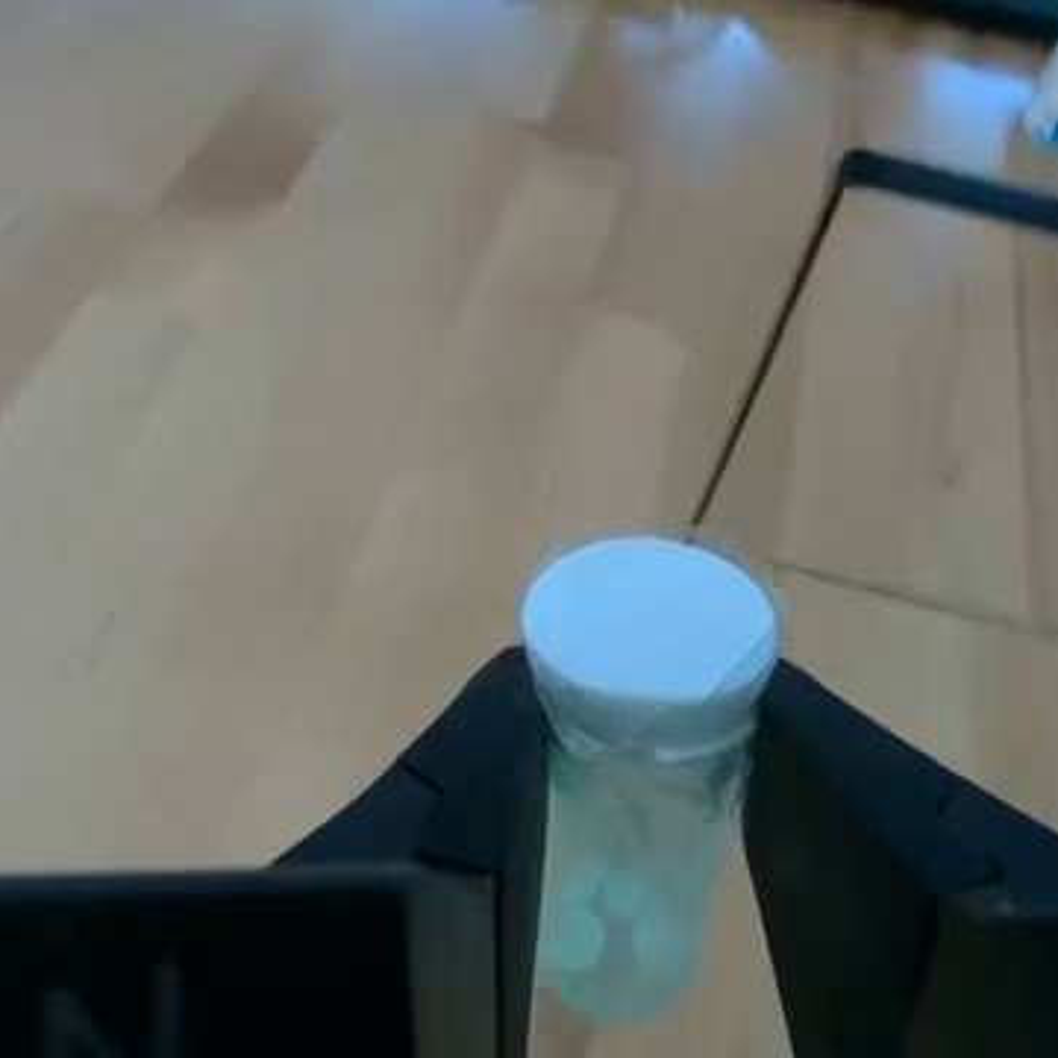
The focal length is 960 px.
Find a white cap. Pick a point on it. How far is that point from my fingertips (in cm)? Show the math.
Where the fingertips would meet: at (658, 704), depth ≈ 11.0 cm
White cap: at (650, 618), depth ≈ 9.6 cm
Forward = object depth − fingertip depth = 9.6 − 11.0 = -1.4 cm
Right of the fingertips ≈ -0.2 cm
Down from the fingertips ≈ -1.1 cm
Distance = √(forward² + right² + down²) = √((-1.4)² + (-0.2)² + (-1.1)²) = 1.8 cm
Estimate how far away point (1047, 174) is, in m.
0.493
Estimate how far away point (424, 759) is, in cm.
7.7
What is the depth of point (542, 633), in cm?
9.5
